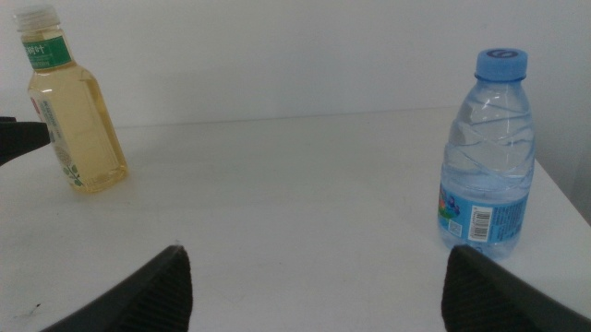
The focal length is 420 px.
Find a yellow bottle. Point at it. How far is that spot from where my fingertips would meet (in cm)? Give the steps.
Where the fingertips would meet: pixel (315, 280), depth ≈ 11.9 cm
Yellow bottle: pixel (78, 120), depth ≈ 45.7 cm
Ahead = object depth − fingertip depth = 45.7 − 11.9 = 33.8 cm
Right of the fingertips ≈ -23.7 cm
Down from the fingertips ≈ -8.4 cm
Distance = √(ahead² + right² + down²) = √(33.8² + (-23.7)² + (-8.4)²) = 42.1 cm
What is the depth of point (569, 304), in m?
0.294
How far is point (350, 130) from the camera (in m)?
0.584
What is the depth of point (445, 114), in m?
0.598
